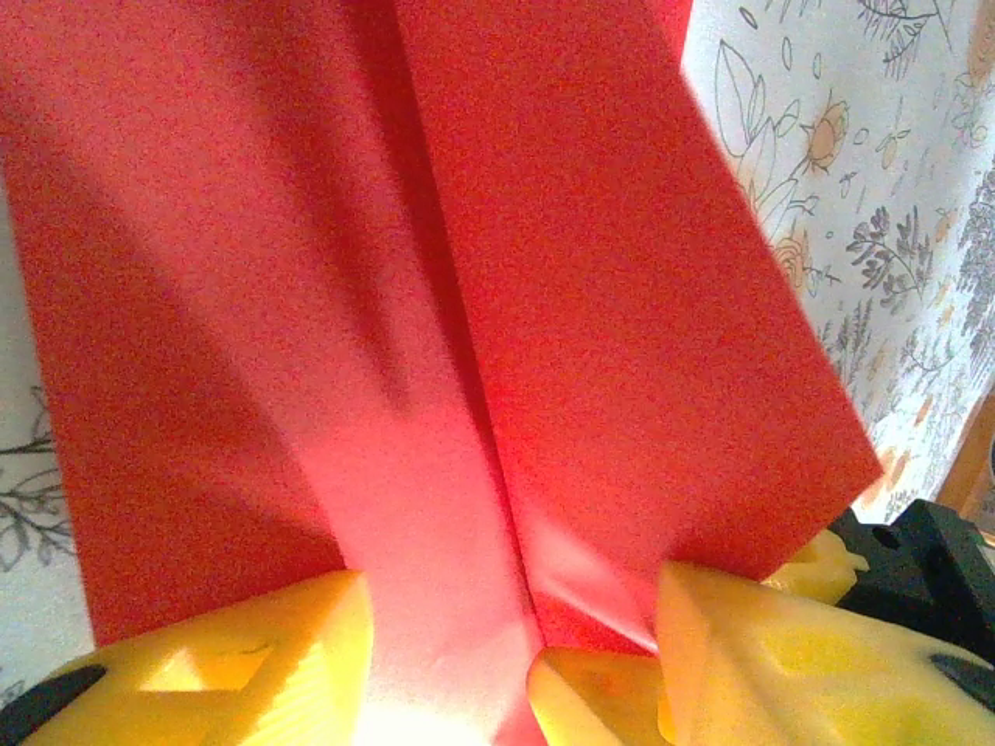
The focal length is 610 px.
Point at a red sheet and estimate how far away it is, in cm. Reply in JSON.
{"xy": [271, 415], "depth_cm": 7.8}
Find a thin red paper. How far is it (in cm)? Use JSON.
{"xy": [675, 420], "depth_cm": 8.1}
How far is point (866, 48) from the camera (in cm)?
15.4
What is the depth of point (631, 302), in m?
0.08
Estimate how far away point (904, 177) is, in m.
0.20
